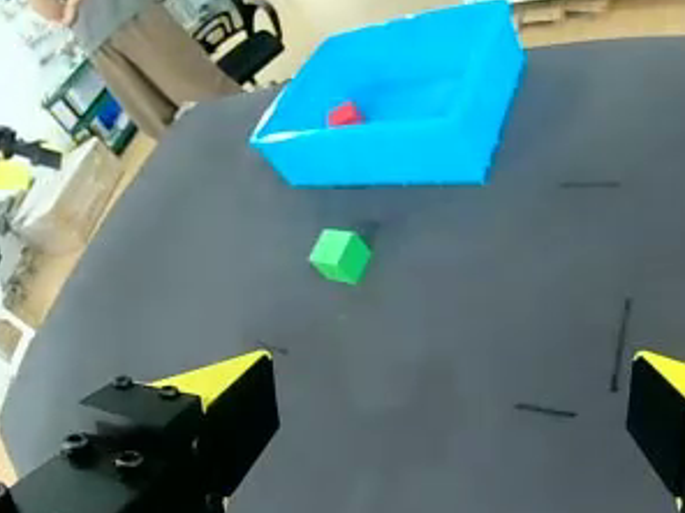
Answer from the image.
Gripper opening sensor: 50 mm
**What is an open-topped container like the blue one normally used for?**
It is normally used for holding or storing things.

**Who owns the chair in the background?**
I can't tell from the photo.

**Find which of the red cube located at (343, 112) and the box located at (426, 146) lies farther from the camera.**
The red cube is the farther one.

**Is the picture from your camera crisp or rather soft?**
The picture is rather soft, with little fine detail.

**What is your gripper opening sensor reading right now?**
My gripper opening sensor reads 50 mm.

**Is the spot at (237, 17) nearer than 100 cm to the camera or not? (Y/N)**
N

